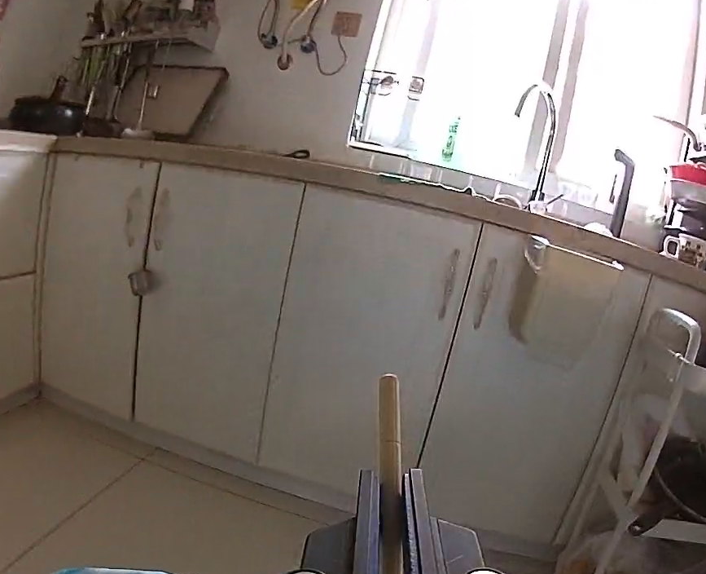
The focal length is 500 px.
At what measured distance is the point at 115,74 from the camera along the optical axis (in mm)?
1555

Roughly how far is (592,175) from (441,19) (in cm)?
72.8

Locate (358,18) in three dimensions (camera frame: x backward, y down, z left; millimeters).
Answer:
(-1532, -916, -7)

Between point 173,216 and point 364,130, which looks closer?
point 173,216

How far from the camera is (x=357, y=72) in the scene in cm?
156.1

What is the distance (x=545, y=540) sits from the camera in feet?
3.39

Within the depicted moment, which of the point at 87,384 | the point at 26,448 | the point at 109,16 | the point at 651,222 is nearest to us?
the point at 26,448

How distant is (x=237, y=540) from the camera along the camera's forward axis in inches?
38.50

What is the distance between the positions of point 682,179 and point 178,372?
1.42m

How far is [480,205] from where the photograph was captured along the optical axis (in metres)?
0.99

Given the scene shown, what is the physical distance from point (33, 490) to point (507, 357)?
3.707 feet

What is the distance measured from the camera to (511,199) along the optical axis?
1414 mm

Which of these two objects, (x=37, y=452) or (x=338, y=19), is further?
(x=338, y=19)

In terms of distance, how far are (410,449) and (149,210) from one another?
836mm

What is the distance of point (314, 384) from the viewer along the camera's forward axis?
1.11 m

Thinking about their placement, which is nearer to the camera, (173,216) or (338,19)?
(173,216)

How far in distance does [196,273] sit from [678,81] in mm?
1657

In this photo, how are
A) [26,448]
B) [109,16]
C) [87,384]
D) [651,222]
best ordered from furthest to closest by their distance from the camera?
[109,16]
[651,222]
[87,384]
[26,448]

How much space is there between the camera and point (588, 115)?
1.47 m

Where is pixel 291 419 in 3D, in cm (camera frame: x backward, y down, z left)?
(-113.4, 30.5, 14.4)

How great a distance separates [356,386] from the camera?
3.565 feet

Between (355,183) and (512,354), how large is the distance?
0.48 metres

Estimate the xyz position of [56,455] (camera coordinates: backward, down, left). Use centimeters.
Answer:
(-108.8, 40.6, 78.1)
